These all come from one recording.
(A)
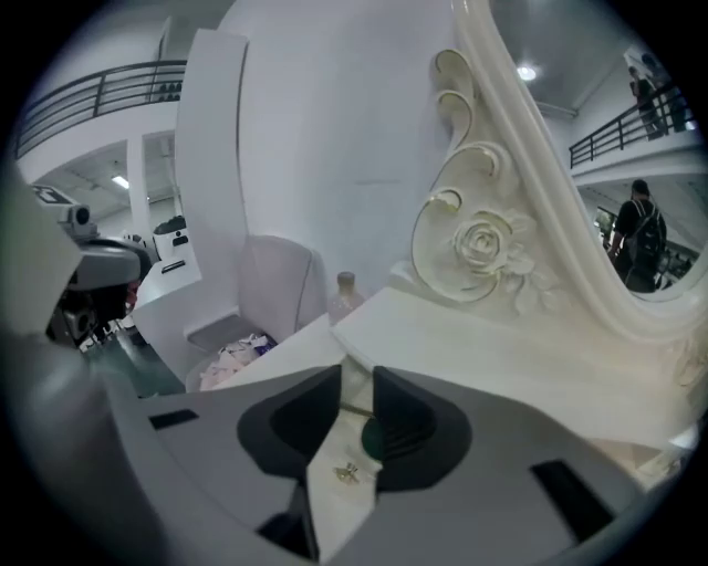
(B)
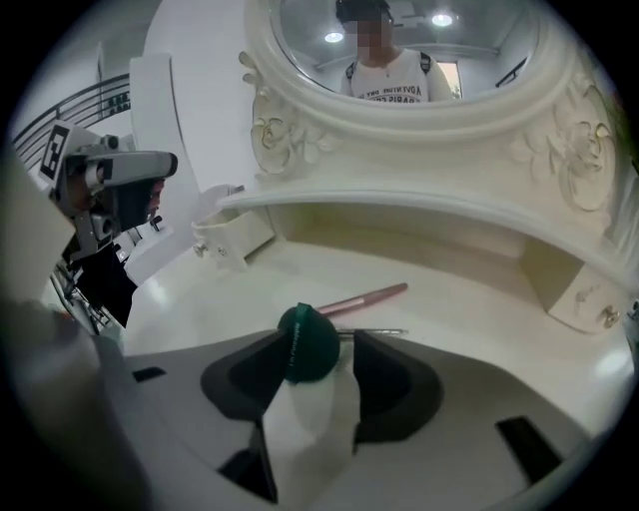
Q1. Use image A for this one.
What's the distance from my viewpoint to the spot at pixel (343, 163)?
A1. 26.9cm

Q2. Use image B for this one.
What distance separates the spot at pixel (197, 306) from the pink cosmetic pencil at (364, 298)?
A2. 21.7cm

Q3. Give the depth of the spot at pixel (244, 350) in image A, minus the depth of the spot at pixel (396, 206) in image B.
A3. 44.3cm

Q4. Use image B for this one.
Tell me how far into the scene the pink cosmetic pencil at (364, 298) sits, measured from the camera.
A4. 13.8cm

